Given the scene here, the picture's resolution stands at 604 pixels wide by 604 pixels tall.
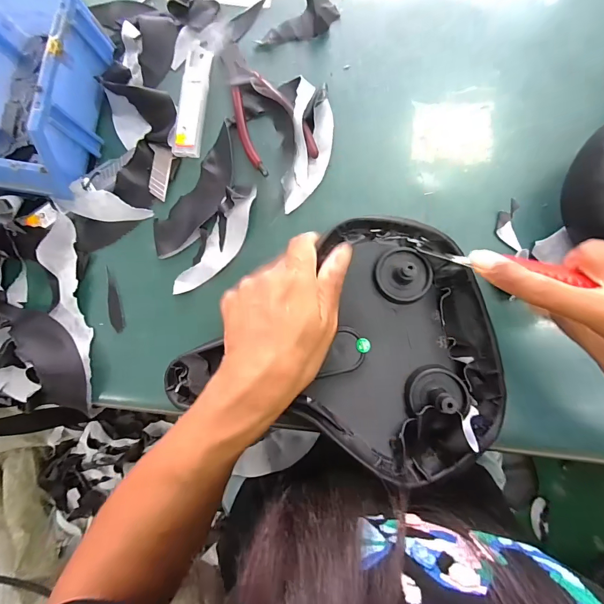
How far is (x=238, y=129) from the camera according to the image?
1.034 feet

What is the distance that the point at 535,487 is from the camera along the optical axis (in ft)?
3.237

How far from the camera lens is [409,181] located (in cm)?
31.9

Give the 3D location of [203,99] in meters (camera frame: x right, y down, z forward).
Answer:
(-0.096, -0.197, 0.317)

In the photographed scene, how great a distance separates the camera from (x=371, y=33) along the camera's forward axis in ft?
1.058

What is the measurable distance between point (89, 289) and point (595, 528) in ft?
4.470

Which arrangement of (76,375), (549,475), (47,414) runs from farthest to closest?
(549,475) → (47,414) → (76,375)

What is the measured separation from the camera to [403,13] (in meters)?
0.321

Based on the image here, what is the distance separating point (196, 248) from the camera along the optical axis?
32.1cm

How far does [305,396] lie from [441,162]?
24.0 cm

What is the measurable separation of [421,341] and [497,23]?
314mm

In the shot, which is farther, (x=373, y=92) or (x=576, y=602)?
(x=373, y=92)

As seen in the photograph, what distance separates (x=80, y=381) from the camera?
30.2cm

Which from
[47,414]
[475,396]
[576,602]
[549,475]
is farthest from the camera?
[549,475]

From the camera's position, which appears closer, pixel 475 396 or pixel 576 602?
pixel 576 602

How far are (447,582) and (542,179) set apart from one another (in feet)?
0.980

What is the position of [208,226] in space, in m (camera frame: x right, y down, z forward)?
(-0.088, -0.072, 0.317)

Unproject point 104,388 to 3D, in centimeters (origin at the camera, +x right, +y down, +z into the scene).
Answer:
(-18.5, 7.8, 32.4)

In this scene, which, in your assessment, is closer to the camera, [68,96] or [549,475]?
[68,96]

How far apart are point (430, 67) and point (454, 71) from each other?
22mm

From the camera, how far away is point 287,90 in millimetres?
317

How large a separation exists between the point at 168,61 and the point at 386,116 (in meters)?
0.226

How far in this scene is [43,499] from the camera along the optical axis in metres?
0.701
